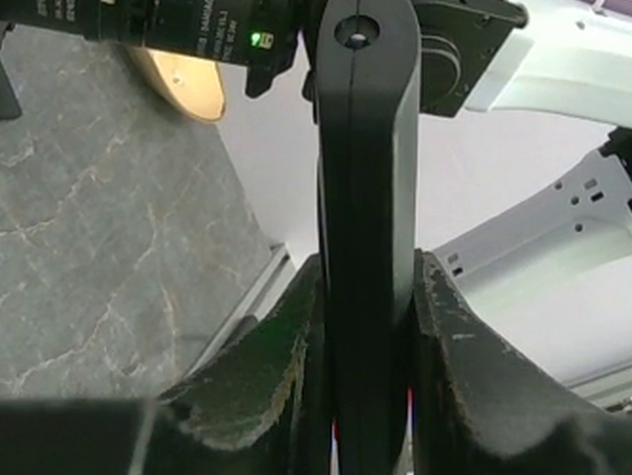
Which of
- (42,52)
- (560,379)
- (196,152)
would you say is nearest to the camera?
(42,52)

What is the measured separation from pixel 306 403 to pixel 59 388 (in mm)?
348

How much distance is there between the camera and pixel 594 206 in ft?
1.48

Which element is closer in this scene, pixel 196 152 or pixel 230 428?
pixel 230 428

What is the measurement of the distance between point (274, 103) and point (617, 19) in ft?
1.71

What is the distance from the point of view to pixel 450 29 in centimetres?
28.6

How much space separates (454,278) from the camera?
0.50 m

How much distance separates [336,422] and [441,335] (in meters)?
0.03

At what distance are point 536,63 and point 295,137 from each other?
0.53 m

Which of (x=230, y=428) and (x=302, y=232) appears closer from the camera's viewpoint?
(x=230, y=428)

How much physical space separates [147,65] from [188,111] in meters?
0.06

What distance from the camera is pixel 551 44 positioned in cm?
31.3

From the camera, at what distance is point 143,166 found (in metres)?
0.60

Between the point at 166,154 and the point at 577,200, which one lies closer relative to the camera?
the point at 577,200

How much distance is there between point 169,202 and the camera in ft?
2.05

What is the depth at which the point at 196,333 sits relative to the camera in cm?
58.2

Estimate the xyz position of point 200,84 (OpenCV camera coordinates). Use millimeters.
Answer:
(-115, -154, 748)

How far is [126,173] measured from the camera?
0.56 m

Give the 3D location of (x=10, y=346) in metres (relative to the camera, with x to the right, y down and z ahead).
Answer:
(-0.148, 0.052, 0.381)

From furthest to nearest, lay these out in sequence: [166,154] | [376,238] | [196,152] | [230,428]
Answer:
[196,152]
[166,154]
[376,238]
[230,428]

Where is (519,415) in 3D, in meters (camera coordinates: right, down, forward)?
(0.020, 0.017, 0.072)

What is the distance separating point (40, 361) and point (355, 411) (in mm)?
321

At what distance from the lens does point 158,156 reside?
63.1 centimetres
